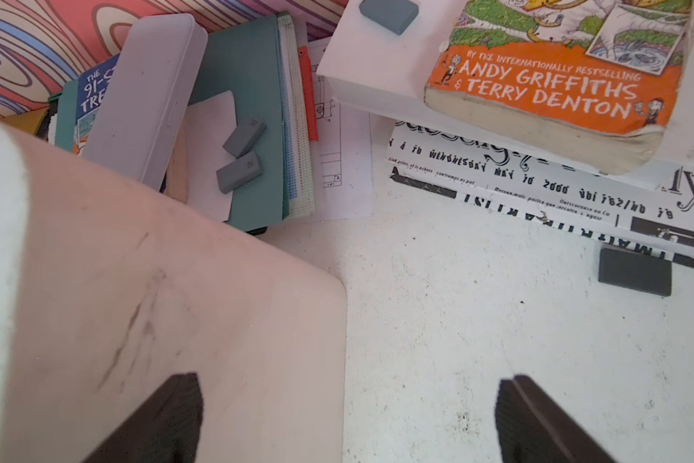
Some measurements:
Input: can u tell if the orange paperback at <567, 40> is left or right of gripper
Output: Right, as far as I can tell.
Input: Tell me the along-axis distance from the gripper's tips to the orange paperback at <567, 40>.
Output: Approximately 0.176 metres.
